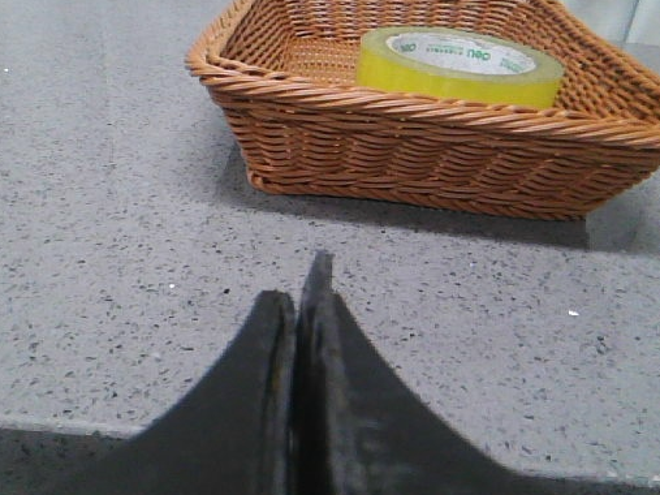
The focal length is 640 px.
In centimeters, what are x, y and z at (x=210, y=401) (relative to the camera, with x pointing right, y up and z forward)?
(-1.4, -1.8, 7.9)

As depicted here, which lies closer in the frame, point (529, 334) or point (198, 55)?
point (529, 334)

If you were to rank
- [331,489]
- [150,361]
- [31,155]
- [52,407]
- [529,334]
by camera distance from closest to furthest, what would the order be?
[331,489] → [52,407] → [150,361] → [529,334] → [31,155]

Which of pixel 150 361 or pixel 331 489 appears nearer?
pixel 331 489

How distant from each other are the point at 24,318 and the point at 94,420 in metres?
0.055

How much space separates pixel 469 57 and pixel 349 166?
0.141 metres

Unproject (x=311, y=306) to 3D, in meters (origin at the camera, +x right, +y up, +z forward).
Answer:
(-0.003, -0.010, 0.112)

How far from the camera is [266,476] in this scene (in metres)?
0.066

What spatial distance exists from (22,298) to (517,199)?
0.729 ft

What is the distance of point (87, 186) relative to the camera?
0.304 meters

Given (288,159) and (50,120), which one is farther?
(50,120)

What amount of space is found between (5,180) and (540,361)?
25.0 cm

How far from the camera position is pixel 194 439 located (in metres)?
0.069

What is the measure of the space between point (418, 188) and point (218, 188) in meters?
0.100

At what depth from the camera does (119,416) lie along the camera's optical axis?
0.192 metres

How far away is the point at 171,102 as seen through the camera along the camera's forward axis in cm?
41.4

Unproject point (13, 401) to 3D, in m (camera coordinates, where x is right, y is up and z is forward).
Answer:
(-0.093, -0.045, 0.191)

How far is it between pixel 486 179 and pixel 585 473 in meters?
0.142

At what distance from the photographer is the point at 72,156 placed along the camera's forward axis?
1.082ft

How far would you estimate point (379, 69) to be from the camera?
0.326 meters

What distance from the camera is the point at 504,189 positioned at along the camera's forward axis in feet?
1.010

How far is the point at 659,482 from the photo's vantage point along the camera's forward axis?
0.200 metres

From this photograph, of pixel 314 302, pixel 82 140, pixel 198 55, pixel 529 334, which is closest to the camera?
pixel 314 302
